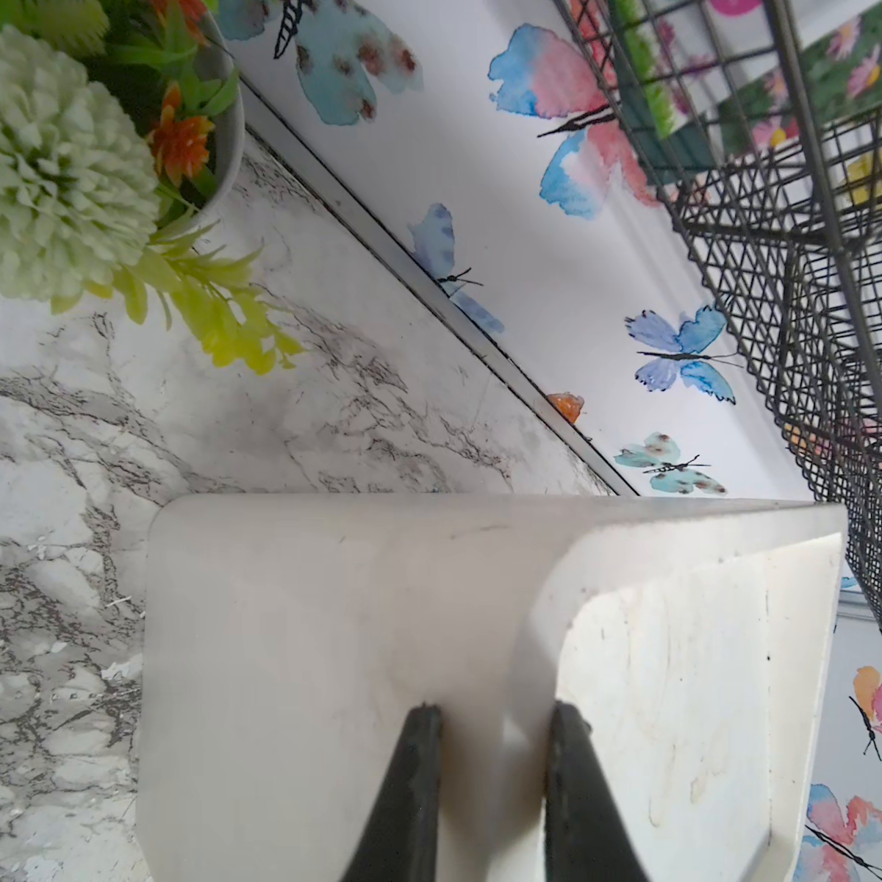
In its own frame, the gripper should go toward the potted plant by 0.108 meters to the left and 0.101 meters up.
Looking down the gripper's axis, the fingertips are behind the potted plant by 0.084 meters.
